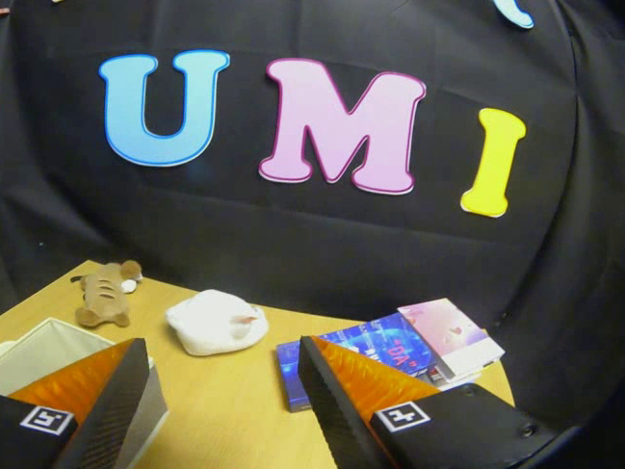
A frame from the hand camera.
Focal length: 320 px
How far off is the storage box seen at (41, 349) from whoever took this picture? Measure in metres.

Looks like 0.310 m.

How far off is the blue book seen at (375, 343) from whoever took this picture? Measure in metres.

Looks like 0.548 m.

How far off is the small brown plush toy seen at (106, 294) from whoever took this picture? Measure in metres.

Looks like 0.561 m.

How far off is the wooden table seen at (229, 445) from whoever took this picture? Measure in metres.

Looks like 0.364 m.

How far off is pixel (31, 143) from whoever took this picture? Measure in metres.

Looks like 0.640 m.

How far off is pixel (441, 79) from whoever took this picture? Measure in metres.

Looks like 0.614 m.

